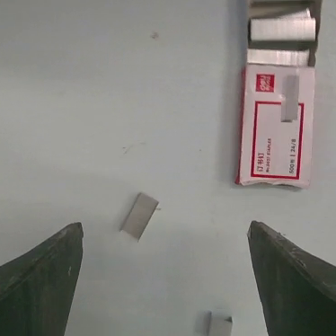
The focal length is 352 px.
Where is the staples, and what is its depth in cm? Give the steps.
Pixel: (139, 216)
Edges: (128, 235), (149, 196)
Size in the image = sqrt((149 - 128)^2 + (235 - 196)^2) = 44 px
Real size: about 2.9 cm
Depth = focal length * real size / size in the image = 352 * 2.9 / 44 = 23.2 cm
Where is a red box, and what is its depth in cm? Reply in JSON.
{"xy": [276, 128], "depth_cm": 18.9}
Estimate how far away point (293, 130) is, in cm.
18.9
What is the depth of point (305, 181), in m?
0.199
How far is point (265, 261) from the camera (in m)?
0.123
